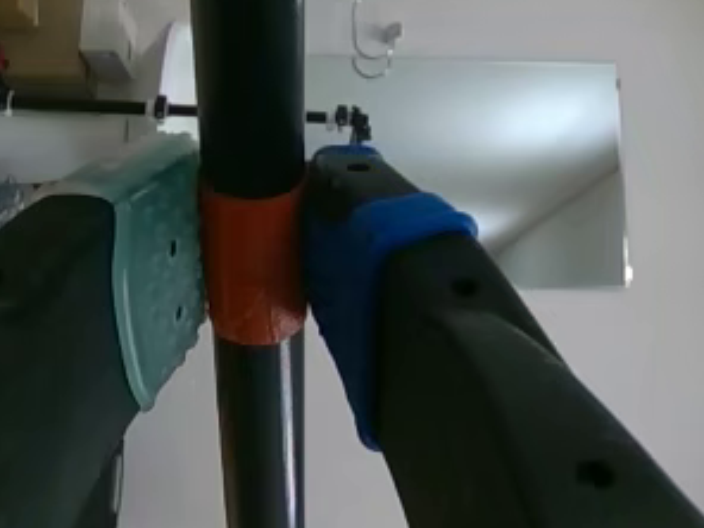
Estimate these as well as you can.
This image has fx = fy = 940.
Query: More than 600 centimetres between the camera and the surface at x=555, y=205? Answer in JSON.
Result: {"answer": false}
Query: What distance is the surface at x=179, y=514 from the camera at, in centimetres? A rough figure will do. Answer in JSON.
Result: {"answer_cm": 241}
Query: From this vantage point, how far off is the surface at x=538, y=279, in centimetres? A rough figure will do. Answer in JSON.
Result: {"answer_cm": 252}
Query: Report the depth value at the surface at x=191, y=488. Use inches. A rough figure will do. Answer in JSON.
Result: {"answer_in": 96}
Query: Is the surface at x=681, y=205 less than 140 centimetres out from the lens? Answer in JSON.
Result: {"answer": false}
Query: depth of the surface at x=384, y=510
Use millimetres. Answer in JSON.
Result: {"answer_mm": 2380}
